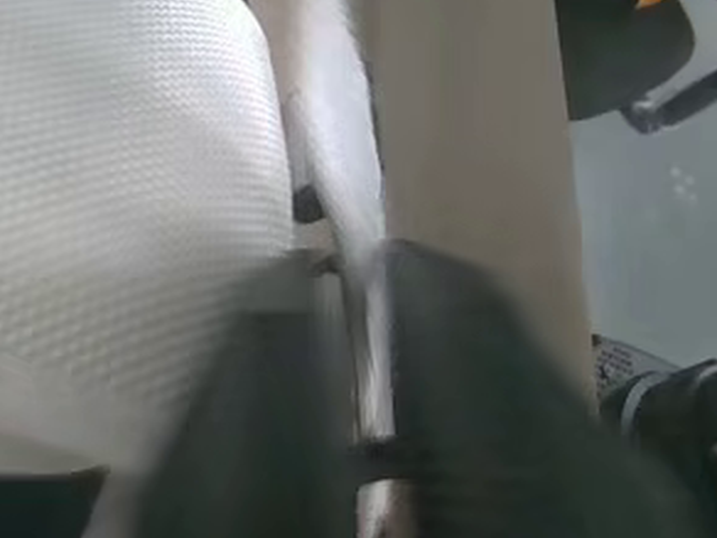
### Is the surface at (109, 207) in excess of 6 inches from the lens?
No.

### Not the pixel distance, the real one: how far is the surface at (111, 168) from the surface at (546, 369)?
1.8 inches.

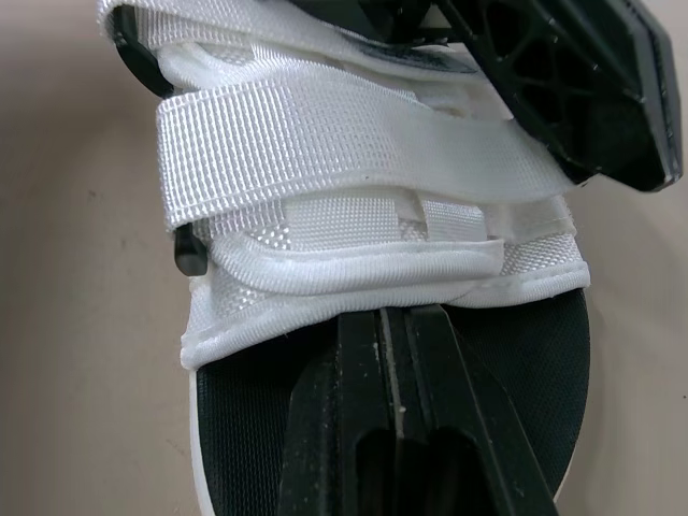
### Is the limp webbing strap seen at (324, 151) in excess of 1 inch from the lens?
Yes.

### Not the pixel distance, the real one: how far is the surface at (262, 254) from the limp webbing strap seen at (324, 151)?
0.9 inches.

